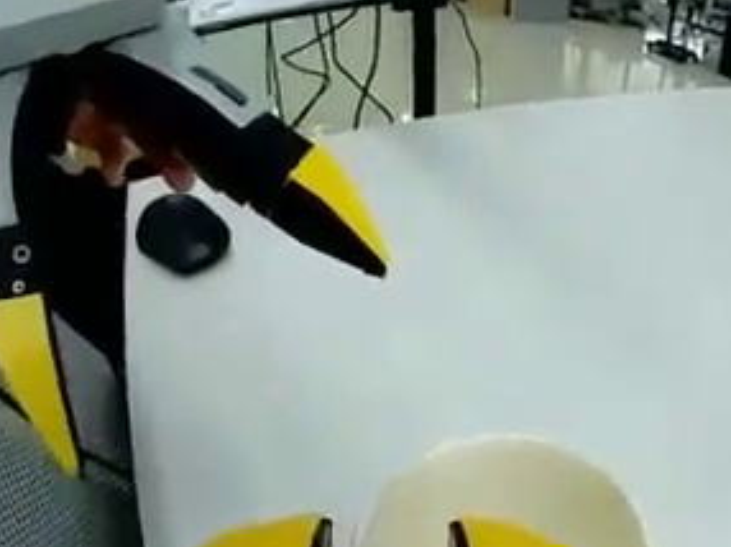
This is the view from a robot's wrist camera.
Operator: Trading the positions of the top cup and the black mouse, which of them, the black mouse or the top cup, moves to the left?
Robot: the top cup
Operator: From the camera's view, which side of the black mouse faces away from the top cup, left or right, so a sideways reach there won't hit the top cup?
Robot: left
Operator: A robot must reject the incorrect claim about distance to the camera. Which does it reject: the black mouse is nearer or the top cup is nearer?
Robot: the black mouse is nearer
